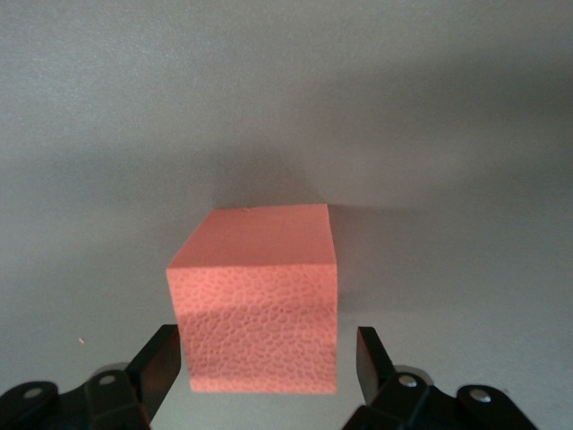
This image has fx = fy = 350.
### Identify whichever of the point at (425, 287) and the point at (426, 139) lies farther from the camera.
The point at (425, 287)

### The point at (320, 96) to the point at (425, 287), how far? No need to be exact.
~113 millimetres

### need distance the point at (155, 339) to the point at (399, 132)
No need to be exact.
~136 millimetres

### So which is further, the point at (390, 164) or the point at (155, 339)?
The point at (390, 164)

